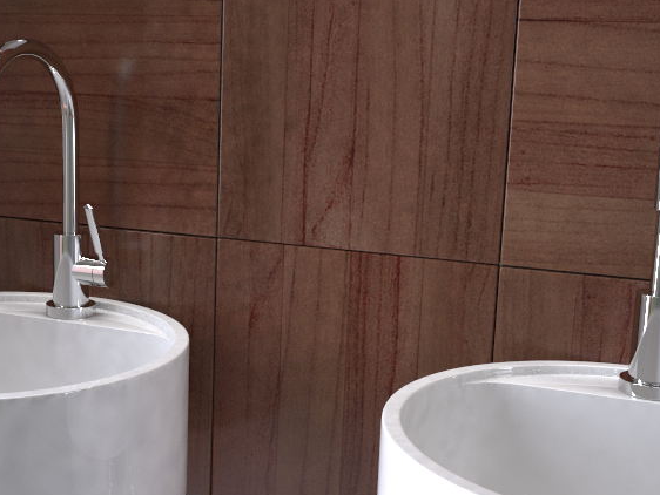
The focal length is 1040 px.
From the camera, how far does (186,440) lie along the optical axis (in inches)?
41.7

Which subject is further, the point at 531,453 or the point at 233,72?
the point at 233,72

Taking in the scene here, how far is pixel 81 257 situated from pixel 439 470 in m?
0.57

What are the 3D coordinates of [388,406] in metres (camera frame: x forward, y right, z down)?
(0.88, 0.05, 0.13)

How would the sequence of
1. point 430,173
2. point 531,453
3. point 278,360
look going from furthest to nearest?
1. point 278,360
2. point 430,173
3. point 531,453

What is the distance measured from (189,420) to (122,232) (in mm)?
234

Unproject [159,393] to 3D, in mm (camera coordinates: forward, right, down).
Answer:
(966, -160, 137)

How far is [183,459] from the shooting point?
1.05m

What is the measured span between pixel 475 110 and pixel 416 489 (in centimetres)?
44

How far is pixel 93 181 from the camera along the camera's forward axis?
1.21 metres

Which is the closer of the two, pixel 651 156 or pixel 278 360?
pixel 651 156

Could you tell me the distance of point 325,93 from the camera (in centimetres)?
110

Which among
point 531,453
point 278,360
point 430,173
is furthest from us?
point 278,360

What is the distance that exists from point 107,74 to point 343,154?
30 centimetres

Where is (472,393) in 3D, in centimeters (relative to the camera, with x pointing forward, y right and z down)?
(100, 14, 14)

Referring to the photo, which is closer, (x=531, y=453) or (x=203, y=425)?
(x=531, y=453)

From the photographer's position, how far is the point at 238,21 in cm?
112

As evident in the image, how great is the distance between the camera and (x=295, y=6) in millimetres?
1099

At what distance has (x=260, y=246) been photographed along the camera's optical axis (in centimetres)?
115

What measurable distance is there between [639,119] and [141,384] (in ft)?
1.74

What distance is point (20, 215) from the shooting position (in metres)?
1.25

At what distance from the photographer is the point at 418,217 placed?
109 cm

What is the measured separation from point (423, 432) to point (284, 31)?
448 mm
